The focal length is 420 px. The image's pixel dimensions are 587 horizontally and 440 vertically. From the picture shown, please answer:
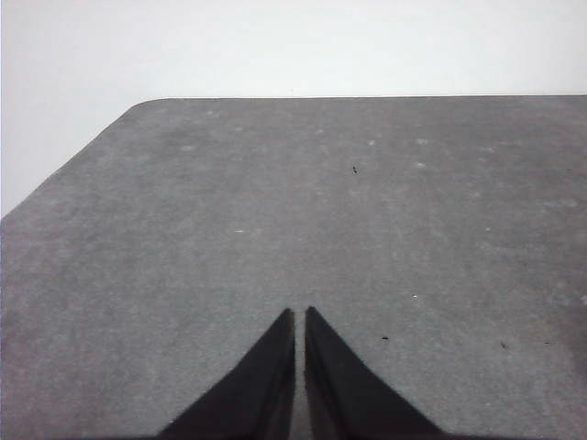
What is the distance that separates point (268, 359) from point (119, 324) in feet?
0.732

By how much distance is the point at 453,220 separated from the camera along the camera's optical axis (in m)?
0.380

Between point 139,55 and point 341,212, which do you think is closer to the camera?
point 341,212

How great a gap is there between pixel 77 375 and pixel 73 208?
8.37 inches

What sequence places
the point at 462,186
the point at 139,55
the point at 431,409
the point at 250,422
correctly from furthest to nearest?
the point at 139,55 → the point at 462,186 → the point at 431,409 → the point at 250,422

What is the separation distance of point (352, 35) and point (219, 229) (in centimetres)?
43.1

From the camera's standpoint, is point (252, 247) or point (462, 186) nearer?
point (252, 247)

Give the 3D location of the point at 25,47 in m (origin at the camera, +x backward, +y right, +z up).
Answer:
(-0.655, -0.433, 0.273)

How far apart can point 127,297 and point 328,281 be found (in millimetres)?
146

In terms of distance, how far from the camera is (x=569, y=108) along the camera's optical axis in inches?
24.80

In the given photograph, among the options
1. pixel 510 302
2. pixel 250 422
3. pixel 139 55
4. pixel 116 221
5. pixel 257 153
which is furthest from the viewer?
pixel 139 55

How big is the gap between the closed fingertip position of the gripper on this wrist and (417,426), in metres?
0.058

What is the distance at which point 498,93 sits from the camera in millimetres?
692

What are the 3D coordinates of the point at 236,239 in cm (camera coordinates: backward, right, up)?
(-35.9, -5.5, -1.7)

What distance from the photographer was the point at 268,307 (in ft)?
0.952

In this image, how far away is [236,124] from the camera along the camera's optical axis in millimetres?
601

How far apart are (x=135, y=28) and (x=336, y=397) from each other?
70.7cm

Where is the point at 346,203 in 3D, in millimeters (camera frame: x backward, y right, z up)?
(-407, 45, 16)

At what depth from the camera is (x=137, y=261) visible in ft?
1.102

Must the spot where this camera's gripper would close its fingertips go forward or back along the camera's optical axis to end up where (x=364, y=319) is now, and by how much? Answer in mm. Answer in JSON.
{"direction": "forward", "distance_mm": 156}

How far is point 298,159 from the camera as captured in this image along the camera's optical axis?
19.52 inches

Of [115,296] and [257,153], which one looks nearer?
[115,296]

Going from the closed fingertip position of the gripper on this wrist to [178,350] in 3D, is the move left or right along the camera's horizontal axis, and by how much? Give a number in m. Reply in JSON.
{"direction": "left", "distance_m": 0.077}

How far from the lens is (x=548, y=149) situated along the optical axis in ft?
1.657

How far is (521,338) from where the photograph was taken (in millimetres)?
264

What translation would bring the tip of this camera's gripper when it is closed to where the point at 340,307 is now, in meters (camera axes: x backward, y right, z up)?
(-0.166, 0.027, -0.031)

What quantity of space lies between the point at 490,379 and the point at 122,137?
52.2 cm
